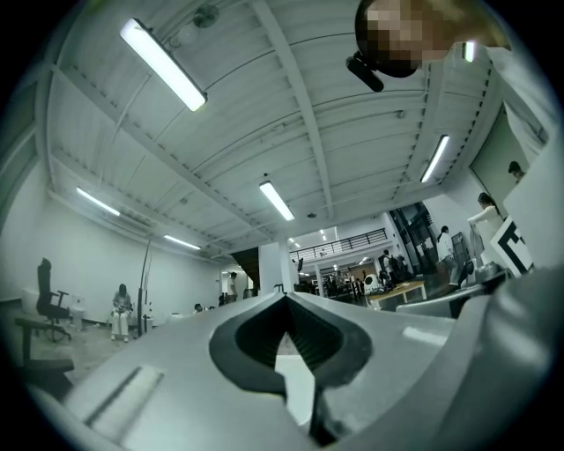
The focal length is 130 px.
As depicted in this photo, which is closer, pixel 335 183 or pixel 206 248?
pixel 335 183

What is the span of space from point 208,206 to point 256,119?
1.97 m

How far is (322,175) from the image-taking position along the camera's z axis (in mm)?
1953

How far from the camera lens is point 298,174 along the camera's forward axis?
212.2 cm

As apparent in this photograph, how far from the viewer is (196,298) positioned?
152.74 inches

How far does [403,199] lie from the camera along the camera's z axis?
2.85 meters

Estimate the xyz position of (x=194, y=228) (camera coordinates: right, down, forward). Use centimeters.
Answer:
(-243.8, 7.4, 325.6)

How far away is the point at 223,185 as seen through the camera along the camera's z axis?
6.947ft

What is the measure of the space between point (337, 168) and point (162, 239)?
5.05m

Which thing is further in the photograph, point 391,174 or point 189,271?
point 189,271

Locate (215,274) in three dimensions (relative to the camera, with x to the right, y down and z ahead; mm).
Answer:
(-2752, 1982, 4897)

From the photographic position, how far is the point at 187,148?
1.41 m

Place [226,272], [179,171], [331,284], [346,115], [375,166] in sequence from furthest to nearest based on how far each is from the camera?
[331,284] > [226,272] > [375,166] > [179,171] > [346,115]

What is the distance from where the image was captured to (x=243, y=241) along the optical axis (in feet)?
14.04

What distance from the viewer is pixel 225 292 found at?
4569 mm

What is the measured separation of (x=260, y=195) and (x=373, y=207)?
9.509 ft

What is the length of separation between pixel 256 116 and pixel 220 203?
1.57m

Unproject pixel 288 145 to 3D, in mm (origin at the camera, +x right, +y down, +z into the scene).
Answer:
(75, -1084, 1630)

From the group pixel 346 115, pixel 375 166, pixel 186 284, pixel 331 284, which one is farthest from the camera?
pixel 331 284

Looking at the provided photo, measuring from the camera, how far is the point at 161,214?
2.48 metres

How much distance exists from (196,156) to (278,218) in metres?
2.23

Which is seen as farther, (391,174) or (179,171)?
(391,174)

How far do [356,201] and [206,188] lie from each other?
3245mm
